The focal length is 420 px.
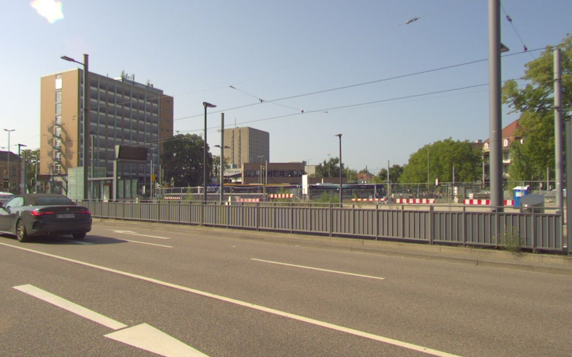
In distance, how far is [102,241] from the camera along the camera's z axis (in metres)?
12.6

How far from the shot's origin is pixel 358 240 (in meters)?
11.6

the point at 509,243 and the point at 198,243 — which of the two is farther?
the point at 198,243

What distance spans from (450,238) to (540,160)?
5284 centimetres

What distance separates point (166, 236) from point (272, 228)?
12.6 ft

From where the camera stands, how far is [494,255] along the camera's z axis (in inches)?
375

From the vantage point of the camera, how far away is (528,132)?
5423 centimetres

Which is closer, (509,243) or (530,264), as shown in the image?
(530,264)

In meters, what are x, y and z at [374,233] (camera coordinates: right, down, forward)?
(2.32, 1.42, 11.42)

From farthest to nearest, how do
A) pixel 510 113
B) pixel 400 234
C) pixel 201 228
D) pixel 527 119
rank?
pixel 510 113
pixel 527 119
pixel 201 228
pixel 400 234

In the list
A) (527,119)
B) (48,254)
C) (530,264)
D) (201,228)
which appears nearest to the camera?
(530,264)

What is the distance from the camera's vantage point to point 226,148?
30.7 m

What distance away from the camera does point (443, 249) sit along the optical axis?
10158 mm

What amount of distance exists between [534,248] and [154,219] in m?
13.7

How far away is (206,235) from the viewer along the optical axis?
14567mm

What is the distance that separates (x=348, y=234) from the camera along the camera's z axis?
11.8 metres

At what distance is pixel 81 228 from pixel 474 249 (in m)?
9.86

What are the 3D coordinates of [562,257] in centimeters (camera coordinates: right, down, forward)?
(543, 153, 881)

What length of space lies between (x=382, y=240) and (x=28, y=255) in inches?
343

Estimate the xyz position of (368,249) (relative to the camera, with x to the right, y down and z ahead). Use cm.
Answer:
(207, 176, 1085)

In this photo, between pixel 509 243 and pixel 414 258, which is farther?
pixel 414 258

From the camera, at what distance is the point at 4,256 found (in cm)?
894

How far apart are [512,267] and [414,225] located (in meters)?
2.39
